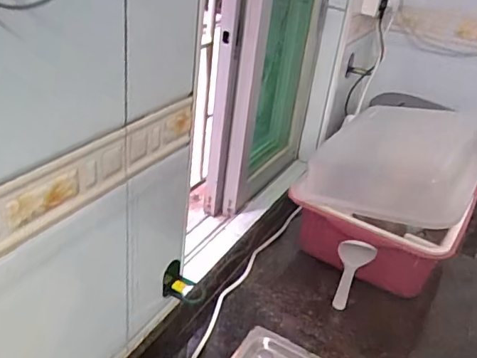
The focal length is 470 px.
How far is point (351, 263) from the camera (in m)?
0.927
